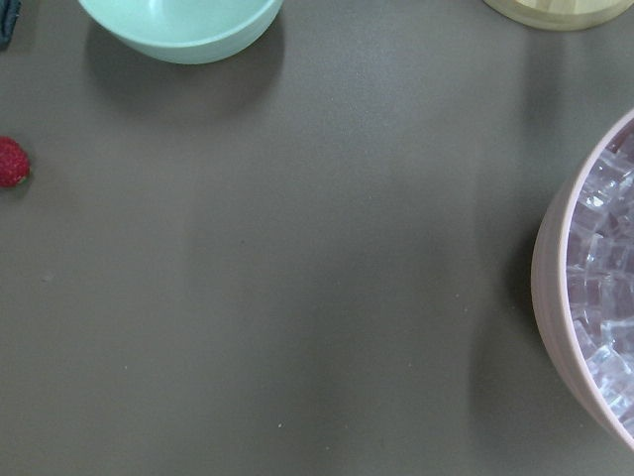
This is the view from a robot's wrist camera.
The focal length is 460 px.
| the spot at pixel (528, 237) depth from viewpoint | 29.5cm |
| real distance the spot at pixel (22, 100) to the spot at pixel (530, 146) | 34.1cm |
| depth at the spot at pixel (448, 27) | 31.6cm |
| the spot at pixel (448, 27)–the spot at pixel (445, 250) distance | 15.5cm |
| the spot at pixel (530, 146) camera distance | 30.4cm |
